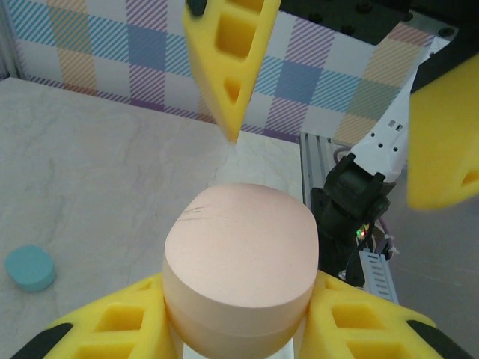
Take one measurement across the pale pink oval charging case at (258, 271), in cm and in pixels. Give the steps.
True span ≈ 3.6 cm
Opposite edges: (163, 268), (316, 274)
Apparent span = √((316 - 163)² + (274 - 268)²) = 153 px
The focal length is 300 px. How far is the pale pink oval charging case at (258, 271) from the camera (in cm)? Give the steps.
Distance = focal length × true span / apparent span = 300 × 3.6 / 153 = 7.1 cm
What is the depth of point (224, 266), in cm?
6.6
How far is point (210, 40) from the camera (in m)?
0.083
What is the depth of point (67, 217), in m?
0.432
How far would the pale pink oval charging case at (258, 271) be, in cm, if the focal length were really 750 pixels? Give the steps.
Distance = focal length × true span / apparent span = 750 × 3.6 / 153 = 17.6 cm
